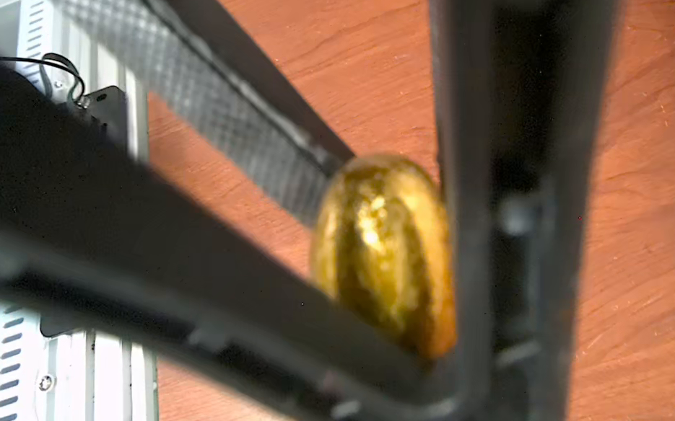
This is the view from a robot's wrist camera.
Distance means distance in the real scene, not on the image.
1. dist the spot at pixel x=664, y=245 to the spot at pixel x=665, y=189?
About 4cm apart.
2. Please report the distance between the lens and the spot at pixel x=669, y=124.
Roughly 31cm from the viewpoint.
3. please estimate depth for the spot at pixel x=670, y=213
Around 30cm.
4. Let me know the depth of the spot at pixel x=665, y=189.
Approximately 31cm.
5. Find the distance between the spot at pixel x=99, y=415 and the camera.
Its depth is about 39cm.
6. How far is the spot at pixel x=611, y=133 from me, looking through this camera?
Maybe 33cm.
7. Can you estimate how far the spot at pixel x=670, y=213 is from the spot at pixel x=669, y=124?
approx 6cm
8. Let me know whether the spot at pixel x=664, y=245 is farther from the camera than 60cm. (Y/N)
N
